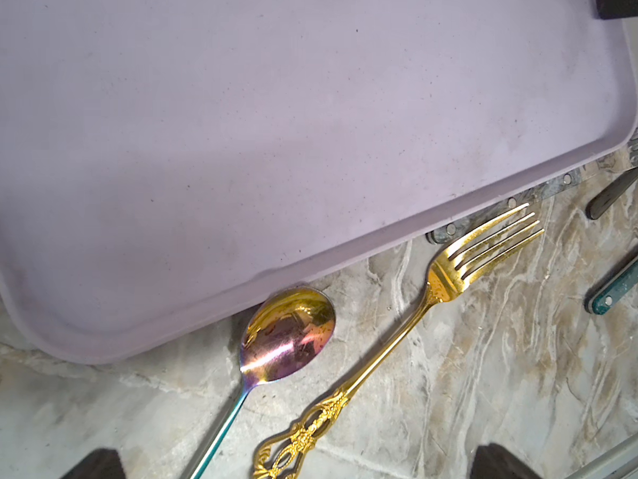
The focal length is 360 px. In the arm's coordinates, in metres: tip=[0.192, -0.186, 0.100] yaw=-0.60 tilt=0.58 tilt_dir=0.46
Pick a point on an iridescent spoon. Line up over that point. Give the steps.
Iridescent spoon: pixel (290, 330)
Where the gripper would land: (248, 375)
Error right in the image ~ 0.018 m
Error up in the image ~ 0.020 m
Image right, in the arm's axes = (cos(yaw), sin(yaw)) = (cos(-0.60), sin(-0.60)) = (0.825, -0.565)
Image up, in the arm's axes = (-sin(yaw), cos(yaw)) = (0.565, 0.825)
Move = error right * image right + error up * image up = 0.018 * (0.825, -0.565) + 0.020 * (0.565, 0.825) = (0.026, 0.006) m
New position = tip + move = (0.192, -0.186) + (0.026, 0.006) = (0.218, -0.180) m
Distance to move = sqrt(0.026**2 + 0.006**2) = 0.027 m
Lined up before moving (within 0.02 m)? 0.027 >= 0.02, so no
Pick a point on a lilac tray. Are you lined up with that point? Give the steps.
Lilac tray: pixel (215, 107)
Where the gripper would land: (248, 375)
Error right in the image ~ -0.016 m
Error up in the image ~ 0.120 m
Image right, in the arm's axes = (cos(yaw), sin(yaw)) = (cos(-0.60), sin(-0.60)) = (0.825, -0.565)
Image up, in the arm's axes = (-sin(yaw), cos(yaw)) = (0.565, 0.825)
Move = error right * image right + error up * image up = -0.016 * (0.825, -0.565) + 0.120 * (0.565, 0.825) = (0.055, 0.108) m
New position = tip + move = (0.192, -0.186) + (0.055, 0.108) = (0.247, -0.078) m
Distance to move = sqrt(0.055**2 + 0.108**2) = 0.121 m
Lined up (within 0.02 m)? 0.121 >= 0.02, so no
